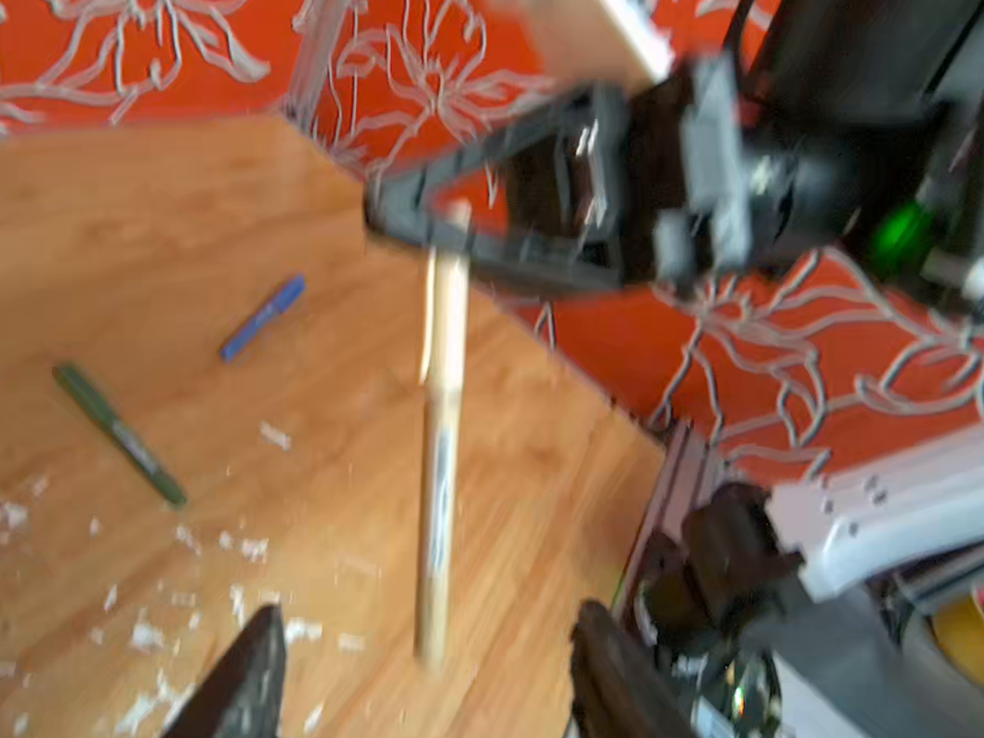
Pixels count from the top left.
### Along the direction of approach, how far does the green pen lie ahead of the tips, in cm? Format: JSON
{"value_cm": 25.5}

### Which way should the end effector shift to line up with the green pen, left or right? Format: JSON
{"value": "left"}

